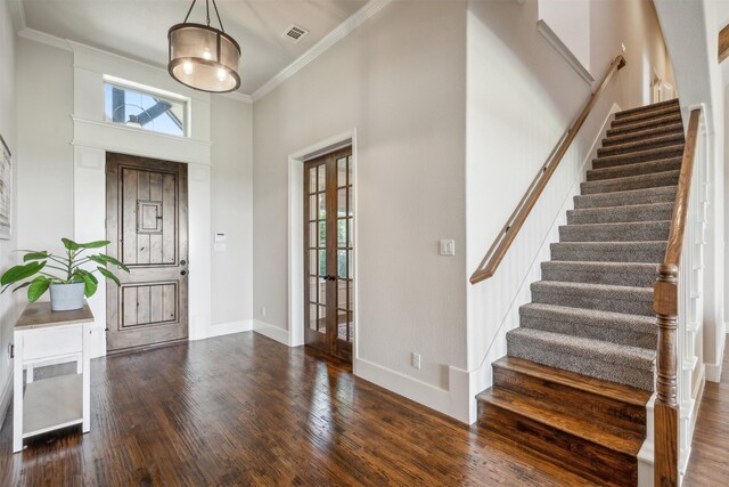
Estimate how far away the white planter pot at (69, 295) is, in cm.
254.9
